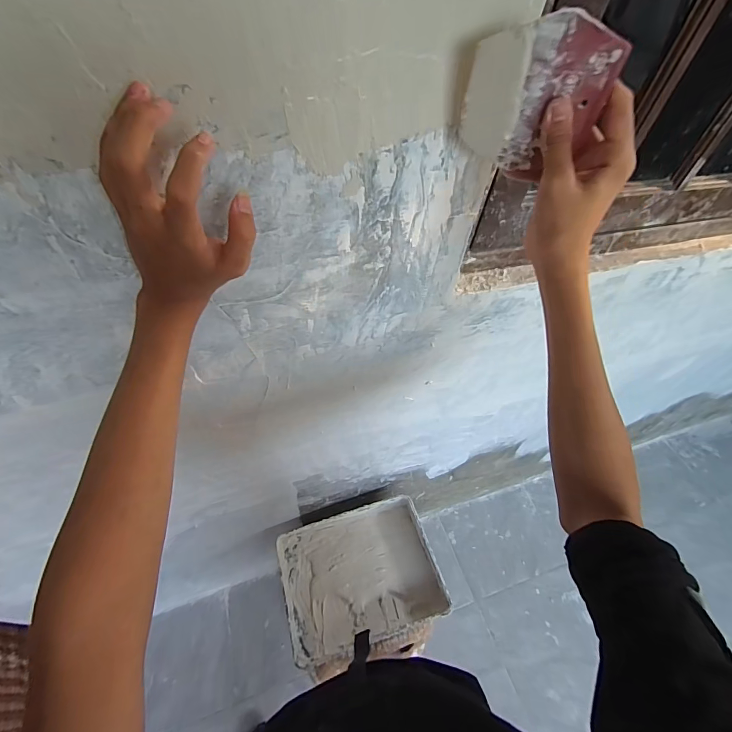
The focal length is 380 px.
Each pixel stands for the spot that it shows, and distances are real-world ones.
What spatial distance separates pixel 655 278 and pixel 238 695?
4.809 feet

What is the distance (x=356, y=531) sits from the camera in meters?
0.955

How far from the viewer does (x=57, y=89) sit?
0.739ft

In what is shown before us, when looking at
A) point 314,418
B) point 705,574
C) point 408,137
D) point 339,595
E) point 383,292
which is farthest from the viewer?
point 705,574

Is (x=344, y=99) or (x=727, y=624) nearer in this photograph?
(x=344, y=99)

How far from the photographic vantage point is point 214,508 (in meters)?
0.769

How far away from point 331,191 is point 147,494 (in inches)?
10.92

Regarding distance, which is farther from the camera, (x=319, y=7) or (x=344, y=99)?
(x=344, y=99)

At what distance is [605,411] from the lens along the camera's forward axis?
331 millimetres

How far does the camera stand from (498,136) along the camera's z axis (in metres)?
0.302

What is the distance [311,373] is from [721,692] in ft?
1.464

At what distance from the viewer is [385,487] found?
1011 mm

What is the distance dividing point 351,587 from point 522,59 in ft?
3.166

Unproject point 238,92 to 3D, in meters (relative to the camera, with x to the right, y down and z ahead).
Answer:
(-0.086, -0.184, 0.255)

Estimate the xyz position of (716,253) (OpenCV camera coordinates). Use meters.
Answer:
(0.567, -0.182, 0.614)

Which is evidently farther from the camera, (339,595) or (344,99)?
(339,595)

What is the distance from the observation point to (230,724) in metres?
1.055

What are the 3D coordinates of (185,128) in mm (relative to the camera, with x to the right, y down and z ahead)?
(-122, -161, 257)

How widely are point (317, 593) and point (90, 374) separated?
725 millimetres

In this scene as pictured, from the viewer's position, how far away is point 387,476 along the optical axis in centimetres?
95.9

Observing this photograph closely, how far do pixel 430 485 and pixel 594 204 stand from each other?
3.250 feet

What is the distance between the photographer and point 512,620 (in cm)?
124.1

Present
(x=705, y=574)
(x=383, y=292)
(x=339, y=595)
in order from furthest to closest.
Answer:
(x=705, y=574)
(x=339, y=595)
(x=383, y=292)
